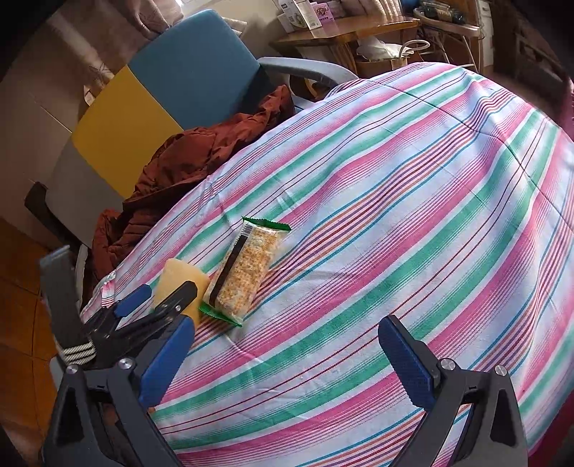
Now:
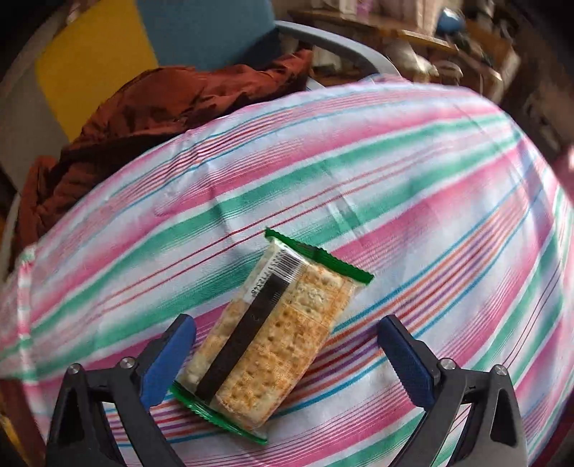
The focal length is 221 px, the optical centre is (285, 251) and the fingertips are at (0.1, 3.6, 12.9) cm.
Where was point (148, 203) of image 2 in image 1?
[191, 222]
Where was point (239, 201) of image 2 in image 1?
[235, 209]
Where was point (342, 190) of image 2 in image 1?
[285, 188]
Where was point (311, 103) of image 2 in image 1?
[273, 138]
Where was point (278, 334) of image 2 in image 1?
[243, 261]
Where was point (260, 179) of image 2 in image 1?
[244, 194]
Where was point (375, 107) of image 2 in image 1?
[316, 122]
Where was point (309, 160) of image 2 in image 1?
[268, 176]
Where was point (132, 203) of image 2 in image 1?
[182, 224]
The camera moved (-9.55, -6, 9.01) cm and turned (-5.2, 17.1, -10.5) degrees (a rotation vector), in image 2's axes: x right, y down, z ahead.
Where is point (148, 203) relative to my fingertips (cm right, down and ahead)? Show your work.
Match in image 1: (191, 222)
Lens distortion: too large to triangulate
Depth ≈ 15.2 cm
Right of the camera ≈ -11.2 cm
Down from the camera ≈ -3.9 cm
From the fingertips = (right, down, depth) − fingertips = (-11.2, -3.9, 15.2) − (0.1, 3.6, 12.9) = (-11.3, -7.5, 2.3) cm
Between the fingers? no
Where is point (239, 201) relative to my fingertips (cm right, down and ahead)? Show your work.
Match in image 1: (235, 209)
Lens distortion: small
Without the rotation = (235, 209) rotated by (5.2, -17.1, 10.5) degrees = (169, 165)
Shift in x = 169 − 239 = -70 px
Pixels from centre = 169 − 285 = -116 px
Depth = (focal length × move right − pixels from centre × move ahead) ÷ shift = (221 × (-9.55) − (-116) × 9.01) ÷ (-70) = (-2110.55 − (-1045.16)) ÷ (-70) = -1065.39 ÷ (-70) = 15.2 cm
Right of the camera ≈ -3.3 cm
Down from the camera ≈ -3.5 cm
From the fingertips = (right, down, depth) − fingertips = (-3.3, -3.5, 15.2) − (0.1, 3.6, 12.9) = (-3.4, -7.1, 2.3) cm
Between the fingers? no
